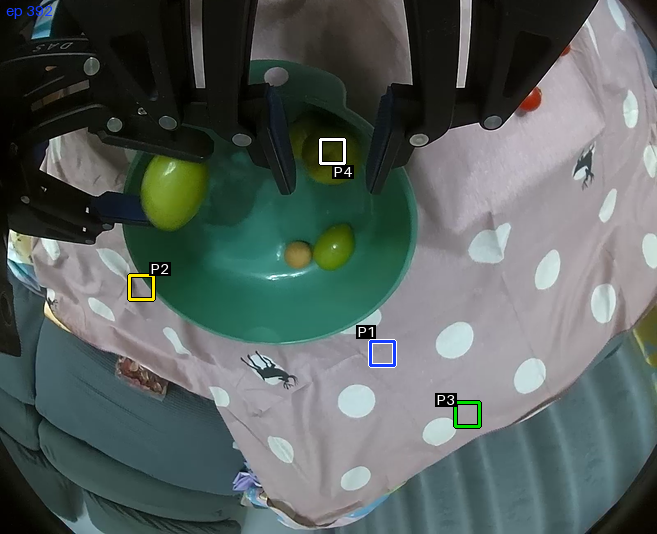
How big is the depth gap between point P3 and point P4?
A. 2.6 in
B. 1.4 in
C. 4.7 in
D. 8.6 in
D.
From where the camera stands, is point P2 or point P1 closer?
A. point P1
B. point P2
B.
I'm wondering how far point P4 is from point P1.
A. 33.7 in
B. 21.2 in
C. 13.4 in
C.
